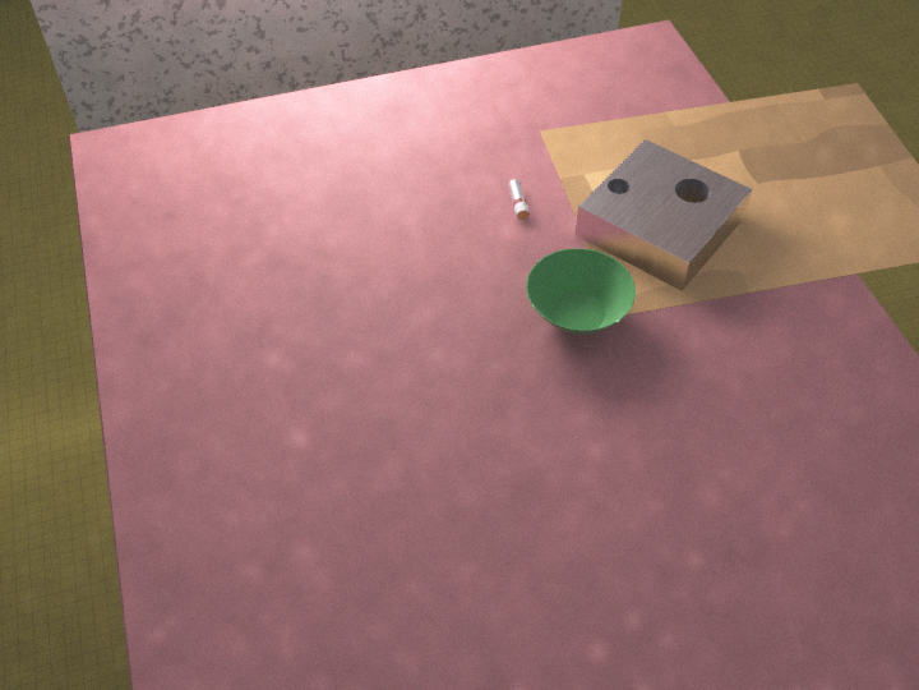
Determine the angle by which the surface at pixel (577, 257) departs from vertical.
approximately 30 deg

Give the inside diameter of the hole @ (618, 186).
approximately 2.4 centimeters

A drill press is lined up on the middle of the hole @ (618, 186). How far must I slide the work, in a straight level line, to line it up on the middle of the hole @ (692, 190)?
approximately 7.8 centimeters

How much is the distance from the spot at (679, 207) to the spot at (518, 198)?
approximately 17.3 centimeters

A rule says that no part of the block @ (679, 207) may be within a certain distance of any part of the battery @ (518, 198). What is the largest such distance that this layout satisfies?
approximately 5.4 centimeters

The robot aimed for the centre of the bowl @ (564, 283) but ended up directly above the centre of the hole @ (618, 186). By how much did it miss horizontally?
approximately 15.1 centimeters

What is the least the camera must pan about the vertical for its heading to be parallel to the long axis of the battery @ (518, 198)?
approximately 9 deg

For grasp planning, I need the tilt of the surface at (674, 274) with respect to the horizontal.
approximately 90 deg

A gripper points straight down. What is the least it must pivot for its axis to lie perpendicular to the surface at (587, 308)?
approximately 0 deg

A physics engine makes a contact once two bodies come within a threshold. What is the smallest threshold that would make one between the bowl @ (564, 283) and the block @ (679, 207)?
approximately 3.9 centimeters

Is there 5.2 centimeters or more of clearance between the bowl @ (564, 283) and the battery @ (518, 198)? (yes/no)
yes

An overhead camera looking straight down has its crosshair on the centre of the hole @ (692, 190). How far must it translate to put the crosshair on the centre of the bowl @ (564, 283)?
approximately 18.7 centimeters

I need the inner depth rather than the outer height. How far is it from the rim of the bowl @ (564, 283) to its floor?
approximately 3.7 centimeters

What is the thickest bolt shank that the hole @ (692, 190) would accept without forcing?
approximately 3.7 centimeters

